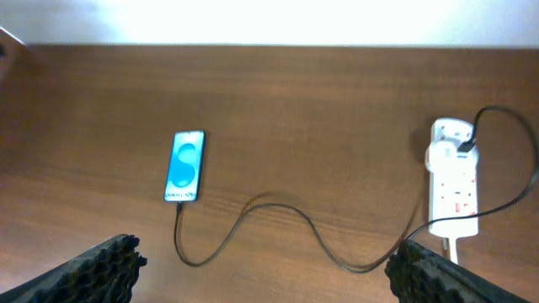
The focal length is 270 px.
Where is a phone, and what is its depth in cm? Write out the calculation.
Position in the image: (188, 146)
Edge pixels: (180, 201), (190, 131)
Apparent size = sqrt((190 - 180)^2 + (201 - 131)^2) = 71 px
Physical size ≈ 15.9 cm
Depth = focal length * physical size / apparent size = 270 * 15.9 / 71 = 60.5 cm
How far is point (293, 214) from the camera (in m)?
0.51
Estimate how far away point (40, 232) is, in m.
0.61
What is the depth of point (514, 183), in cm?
46.0
